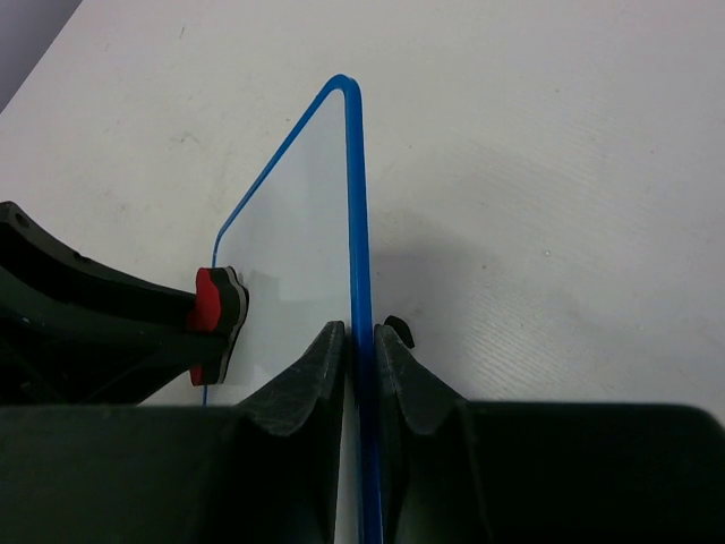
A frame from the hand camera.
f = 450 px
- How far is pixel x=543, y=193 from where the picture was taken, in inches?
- 11.1 in.
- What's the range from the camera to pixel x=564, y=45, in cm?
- 30.5 cm.
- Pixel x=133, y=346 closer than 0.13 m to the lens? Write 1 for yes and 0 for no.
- 0
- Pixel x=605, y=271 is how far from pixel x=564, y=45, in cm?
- 16.3 cm.
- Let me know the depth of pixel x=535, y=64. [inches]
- 12.2 in.
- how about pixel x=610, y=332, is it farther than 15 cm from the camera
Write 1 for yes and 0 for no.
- 1
